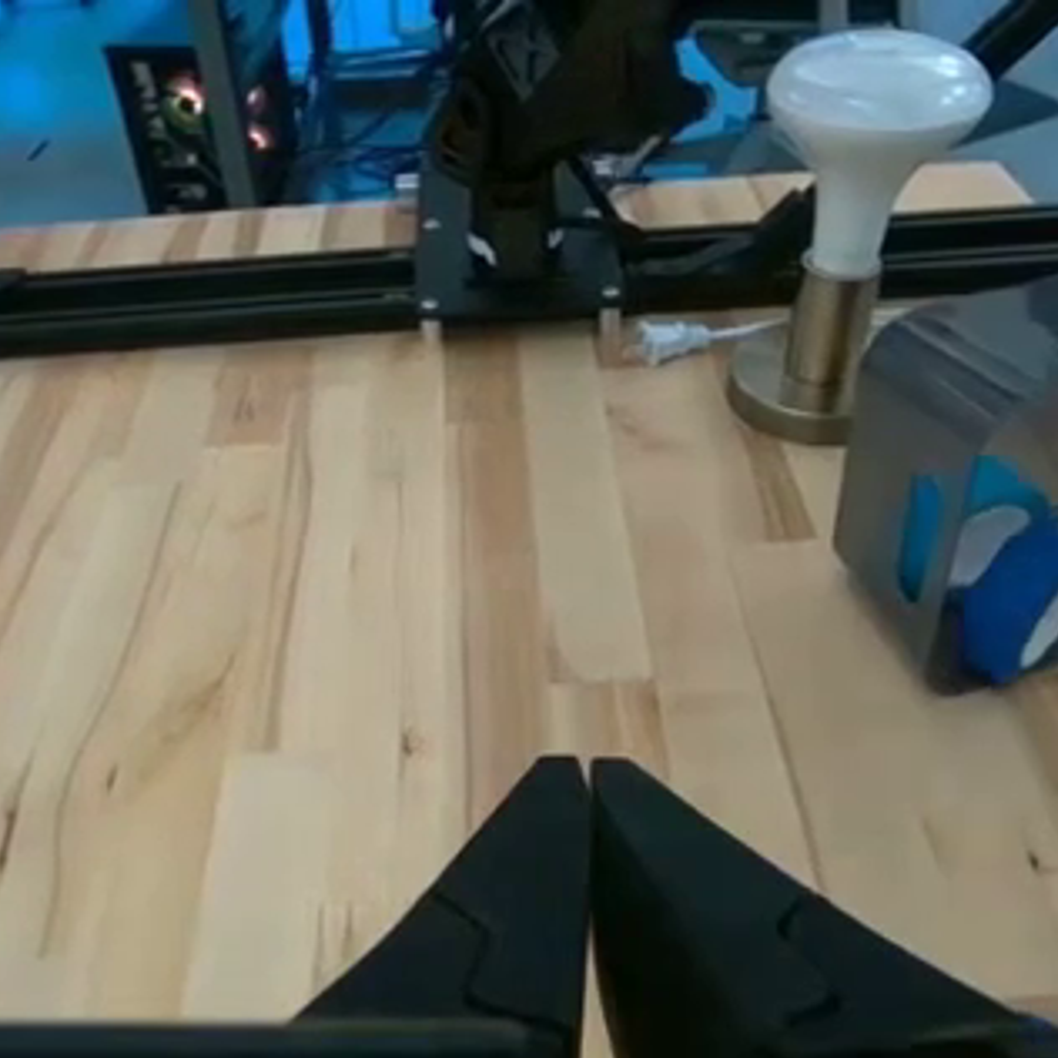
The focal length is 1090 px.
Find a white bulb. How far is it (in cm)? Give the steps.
Position in the image: (878, 95)
Edge pixels: (771, 80), (910, 173)
Apparent span = sqrt((910 - 771)**2 + (173 - 80)**2) = 167 px
Physical span ~ 7.3 cm
Distance from the camera = focal length * physical span / apparent span = 1090 * 7.3 / 167 = 47.6 cm
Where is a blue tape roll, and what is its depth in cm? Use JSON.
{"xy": [1022, 604], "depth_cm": 41.0}
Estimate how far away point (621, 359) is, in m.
0.629
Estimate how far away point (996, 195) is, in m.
0.739
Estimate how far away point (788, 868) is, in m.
0.385
